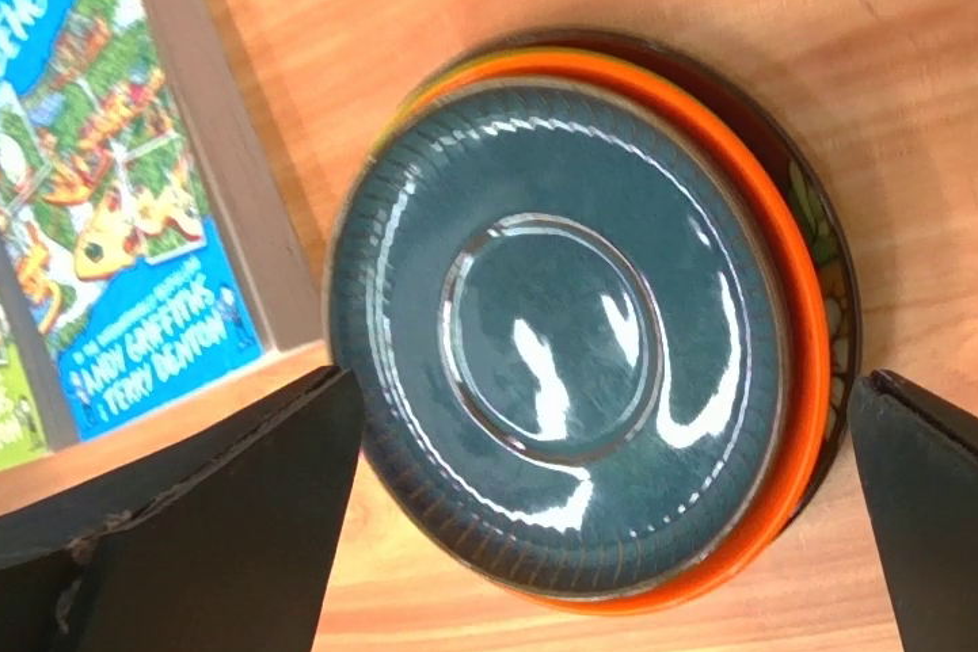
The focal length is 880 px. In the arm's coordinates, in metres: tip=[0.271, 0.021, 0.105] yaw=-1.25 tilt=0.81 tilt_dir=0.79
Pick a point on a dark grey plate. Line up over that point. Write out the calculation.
Dark grey plate: at (571, 342)
Where the gripper would land: (707, 321)
Offset right in the image: about -0.035 m
Offset up in the image: about -0.008 m
Image right, in the arm's axes = (cos(yaw), sin(yaw)) = (cos(-1.25), sin(-1.25)) = (0.315, -0.949)
Image up, in the arm's axes = (-sin(yaw), cos(yaw)) = (0.949, 0.315)
Move = offset right * image right + offset up * image up = -0.035 * (0.315, -0.949) + (-0.008) * (0.949, 0.315) = (-0.019, 0.031) m
New position = tip + move = (0.271, 0.021) + (-0.019, 0.031) = (0.252, 0.052) m
Length of the move = sqrt((-0.019)^2 + 0.031^2) = 0.036 m
Already lined up (within 0.02 m)? 0.036 >= 0.02, so no
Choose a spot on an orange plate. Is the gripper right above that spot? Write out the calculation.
Orange plate: at (814, 359)
Where the gripper would land: (707, 321)
Offset right in the image: about 0.022 m
Offset up in the image: about -0.009 m
Image right, in the arm's axes = (cos(yaw), sin(yaw)) = (cos(-1.25), sin(-1.25)) = (0.315, -0.949)
Image up, in the arm's axes = (-sin(yaw), cos(yaw)) = (0.949, 0.315)
Move = offset right * image right + offset up * image up = 0.022 * (0.315, -0.949) + (-0.009) * (0.949, 0.315) = (-0.002, -0.024) m
New position = tip + move = (0.271, 0.021) + (-0.002, -0.024) = (0.269, -0.003) m
Length of the move = sqrt((-0.002)^2 + (-0.024)^2) = 0.024 m
Lined up (within 0.02 m)? 0.024 >= 0.02, so no
